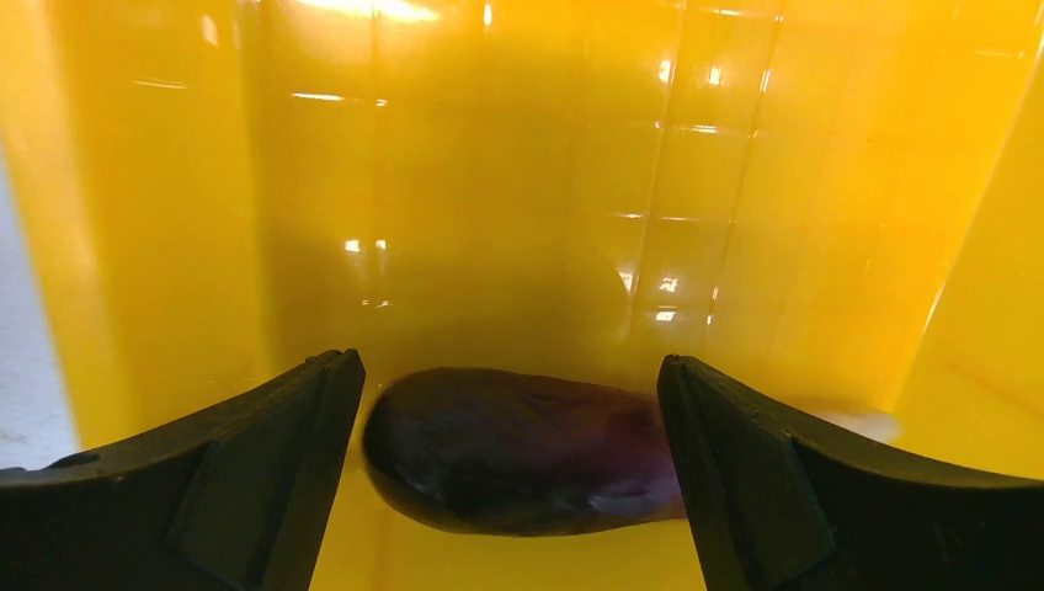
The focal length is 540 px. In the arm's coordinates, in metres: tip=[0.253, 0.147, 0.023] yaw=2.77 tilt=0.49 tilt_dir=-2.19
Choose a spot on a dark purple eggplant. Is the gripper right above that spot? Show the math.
Dark purple eggplant: at (509, 454)
Spot straight below the gripper: (500, 333)
Gap right in the image ~ -0.002 m
Gap up in the image ~ -0.018 m
Image right, in the arm's axes = (cos(yaw), sin(yaw)) = (cos(2.77), sin(2.77)) = (-0.932, 0.363)
Image up, in the arm's axes = (-sin(yaw), cos(yaw)) = (-0.363, -0.932)
Move = gap right * image right + gap up * image up = -0.002 * (-0.932, 0.363) + (-0.018) * (-0.363, -0.932) = (0.008, 0.016) m
Goal = tip + move = (0.253, 0.147) + (0.008, 0.016) = (0.261, 0.163) m
Distance to move = sqrt(0.008**2 + 0.016**2) = 0.018 m
Lined up (within 0.02 m)? 0.018 < 0.02, so yes
